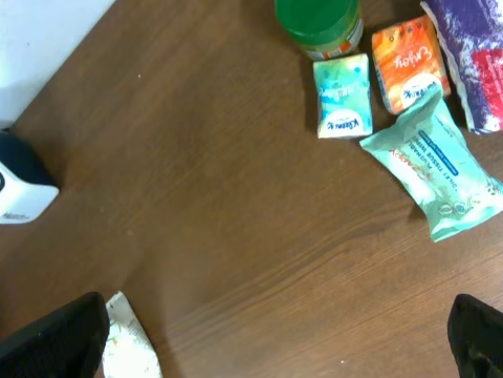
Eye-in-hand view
1. Which arrow key, left or right, moves a cursor on this image from the packet at (420, 150) toward the green-lidded jar?
a. right
b. left
b.
2. If my eyes are on the packet at (420, 150) and I'm where the camera is, should I glance left or right to spot the green-lidded jar?
a. right
b. left
b.
